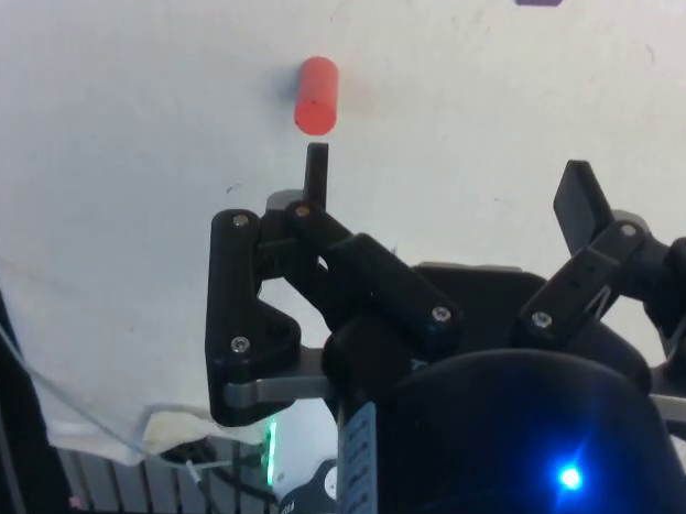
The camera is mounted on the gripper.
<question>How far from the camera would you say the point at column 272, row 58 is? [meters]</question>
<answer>0.494 meters</answer>
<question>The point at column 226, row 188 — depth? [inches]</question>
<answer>22.5 inches</answer>
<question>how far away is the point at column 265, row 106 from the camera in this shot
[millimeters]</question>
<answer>519 millimeters</answer>
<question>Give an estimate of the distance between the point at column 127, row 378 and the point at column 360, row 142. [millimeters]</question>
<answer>394 millimeters</answer>
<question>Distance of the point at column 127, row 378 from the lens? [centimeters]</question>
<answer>74.2 centimeters</answer>
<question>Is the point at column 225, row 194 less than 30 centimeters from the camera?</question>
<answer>no</answer>
